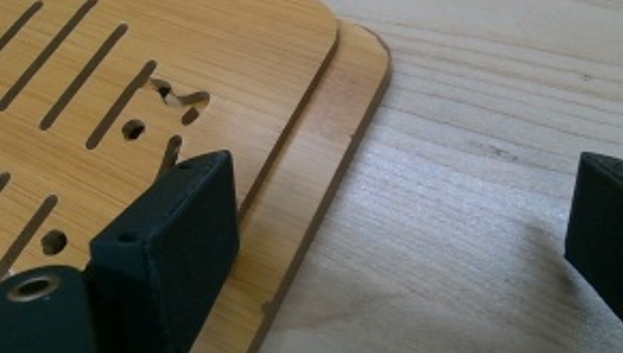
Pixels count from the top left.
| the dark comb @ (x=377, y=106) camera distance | dark comb not visible |
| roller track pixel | not in view |
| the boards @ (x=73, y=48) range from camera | 5.5 inches |
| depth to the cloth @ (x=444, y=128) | no cloth in this image |
